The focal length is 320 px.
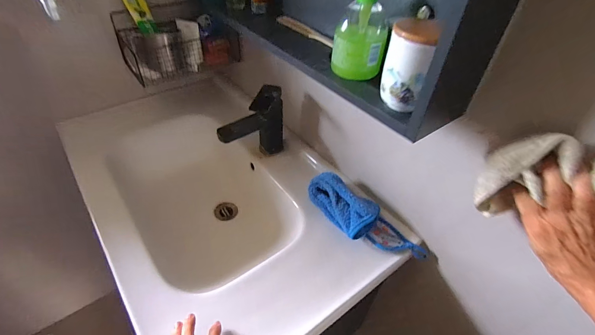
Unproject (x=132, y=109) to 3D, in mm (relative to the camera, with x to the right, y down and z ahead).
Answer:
(-422, -150, 812)

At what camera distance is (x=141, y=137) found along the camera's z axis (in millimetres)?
813

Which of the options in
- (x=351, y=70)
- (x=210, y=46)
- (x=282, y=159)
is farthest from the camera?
(x=210, y=46)

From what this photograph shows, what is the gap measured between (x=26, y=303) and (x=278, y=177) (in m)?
1.160

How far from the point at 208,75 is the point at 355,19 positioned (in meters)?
0.568

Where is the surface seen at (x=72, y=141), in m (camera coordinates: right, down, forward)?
(-0.511, -0.059, 0.719)

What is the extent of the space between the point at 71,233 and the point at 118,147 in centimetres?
77.7

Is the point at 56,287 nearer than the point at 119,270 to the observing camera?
No

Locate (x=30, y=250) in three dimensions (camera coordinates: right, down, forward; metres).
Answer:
(-0.999, 0.309, 1.185)

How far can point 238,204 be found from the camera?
83.0 centimetres

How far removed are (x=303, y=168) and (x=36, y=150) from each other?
1021mm

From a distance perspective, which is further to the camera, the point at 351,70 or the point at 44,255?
the point at 44,255

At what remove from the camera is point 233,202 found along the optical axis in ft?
2.737

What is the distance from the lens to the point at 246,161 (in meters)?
0.793

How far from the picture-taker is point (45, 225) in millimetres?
1205

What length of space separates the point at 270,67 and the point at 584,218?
751 millimetres

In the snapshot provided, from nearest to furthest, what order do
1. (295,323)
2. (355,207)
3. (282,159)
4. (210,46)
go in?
(295,323) < (355,207) < (282,159) < (210,46)

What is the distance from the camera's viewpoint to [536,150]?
1.118 ft

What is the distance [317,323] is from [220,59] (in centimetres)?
70.8

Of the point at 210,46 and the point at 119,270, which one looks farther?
the point at 210,46

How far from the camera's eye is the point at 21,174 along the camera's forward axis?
3.622ft

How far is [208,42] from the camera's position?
84.7 cm

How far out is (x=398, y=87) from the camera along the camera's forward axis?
1.226 ft
